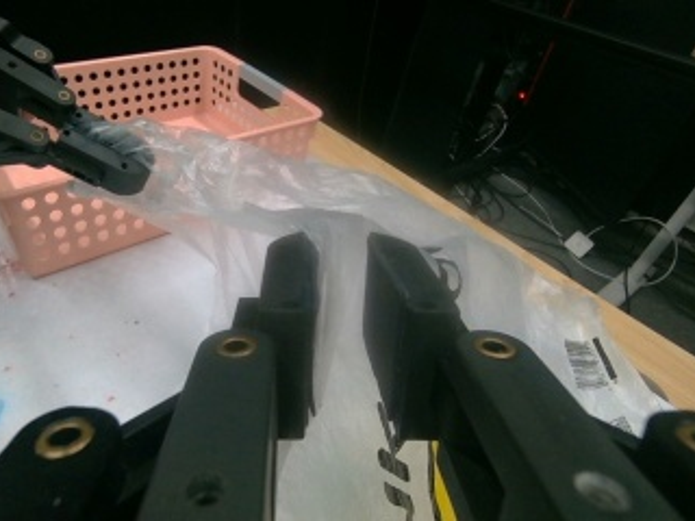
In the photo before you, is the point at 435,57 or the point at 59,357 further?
the point at 435,57

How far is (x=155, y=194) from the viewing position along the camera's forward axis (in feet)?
0.69

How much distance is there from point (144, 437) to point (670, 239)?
65.96 inches

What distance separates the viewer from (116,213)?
35.1cm

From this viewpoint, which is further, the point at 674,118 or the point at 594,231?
the point at 594,231

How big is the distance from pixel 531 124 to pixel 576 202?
383 mm

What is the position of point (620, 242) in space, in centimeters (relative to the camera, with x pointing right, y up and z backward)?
(88.4, 6.0, -162.9)

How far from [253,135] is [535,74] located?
5.859 ft

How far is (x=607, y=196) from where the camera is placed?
1667 millimetres

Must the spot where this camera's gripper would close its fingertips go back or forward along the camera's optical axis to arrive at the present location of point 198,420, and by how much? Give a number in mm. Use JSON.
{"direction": "back", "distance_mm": 58}

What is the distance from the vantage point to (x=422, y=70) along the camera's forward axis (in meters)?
1.37

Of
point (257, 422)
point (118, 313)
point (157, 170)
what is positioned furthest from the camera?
point (118, 313)

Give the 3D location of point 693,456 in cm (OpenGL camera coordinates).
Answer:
(4.0, -2.3, -5.8)

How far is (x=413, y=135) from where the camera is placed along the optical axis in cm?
150.8

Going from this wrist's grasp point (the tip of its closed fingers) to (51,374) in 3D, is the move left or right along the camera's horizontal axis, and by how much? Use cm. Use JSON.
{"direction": "left", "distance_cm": 18.6}

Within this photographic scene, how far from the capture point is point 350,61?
4.693 ft

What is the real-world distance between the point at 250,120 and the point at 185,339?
0.952 feet

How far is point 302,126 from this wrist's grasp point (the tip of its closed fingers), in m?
0.34

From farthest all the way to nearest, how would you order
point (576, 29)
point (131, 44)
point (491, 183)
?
point (491, 183) > point (131, 44) > point (576, 29)

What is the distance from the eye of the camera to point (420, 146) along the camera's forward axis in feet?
5.11

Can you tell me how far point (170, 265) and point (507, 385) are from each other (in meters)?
0.35

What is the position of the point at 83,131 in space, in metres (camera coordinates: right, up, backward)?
(-0.122, 0.060, -0.206)

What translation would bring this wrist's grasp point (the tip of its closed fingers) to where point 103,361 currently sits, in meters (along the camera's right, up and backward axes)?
(-0.159, -0.060, -0.184)

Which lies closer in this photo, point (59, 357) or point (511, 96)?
point (59, 357)

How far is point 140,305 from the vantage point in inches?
13.29

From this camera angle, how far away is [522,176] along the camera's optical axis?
6.569ft

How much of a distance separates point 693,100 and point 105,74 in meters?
1.52
